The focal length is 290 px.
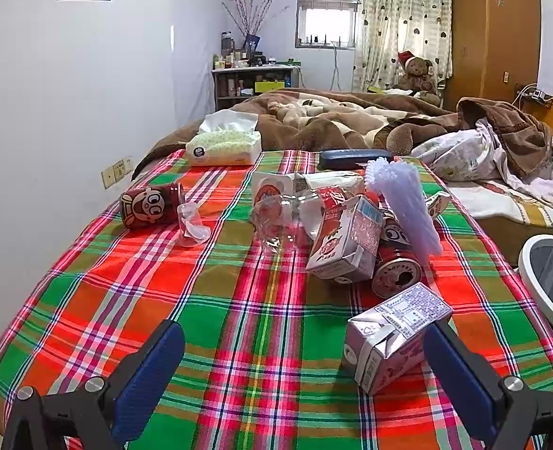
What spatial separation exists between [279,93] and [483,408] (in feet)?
6.034

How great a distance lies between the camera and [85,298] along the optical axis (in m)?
0.243

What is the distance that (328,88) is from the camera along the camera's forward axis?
2.500 meters

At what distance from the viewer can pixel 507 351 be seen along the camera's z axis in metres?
0.169

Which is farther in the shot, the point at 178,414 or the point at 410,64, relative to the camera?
the point at 410,64

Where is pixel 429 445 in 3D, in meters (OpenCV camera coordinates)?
(0.093, 0.139, 0.123)

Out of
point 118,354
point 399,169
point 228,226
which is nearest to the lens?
point 118,354

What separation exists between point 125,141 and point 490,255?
157.2 cm

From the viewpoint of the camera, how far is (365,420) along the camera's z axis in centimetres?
14.7

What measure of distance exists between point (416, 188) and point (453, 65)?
2677mm

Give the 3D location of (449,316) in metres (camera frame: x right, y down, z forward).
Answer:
(0.114, 0.060, 0.160)

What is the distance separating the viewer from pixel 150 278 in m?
0.274

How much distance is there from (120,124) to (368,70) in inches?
83.39

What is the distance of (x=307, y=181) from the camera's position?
36.5 cm

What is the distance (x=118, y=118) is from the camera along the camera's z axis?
124.8cm

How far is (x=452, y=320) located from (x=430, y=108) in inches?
59.74

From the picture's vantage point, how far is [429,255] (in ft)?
0.865

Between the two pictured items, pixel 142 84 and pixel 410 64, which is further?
pixel 410 64

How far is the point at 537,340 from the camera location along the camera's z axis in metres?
0.168

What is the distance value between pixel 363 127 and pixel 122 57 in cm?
124.5

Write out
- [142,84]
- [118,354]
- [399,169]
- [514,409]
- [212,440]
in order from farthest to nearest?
[142,84] → [399,169] → [118,354] → [212,440] → [514,409]

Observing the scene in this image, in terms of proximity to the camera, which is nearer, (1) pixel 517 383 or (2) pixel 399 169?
(1) pixel 517 383

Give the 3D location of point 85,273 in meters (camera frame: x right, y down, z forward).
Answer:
(-0.219, 0.051, 0.273)
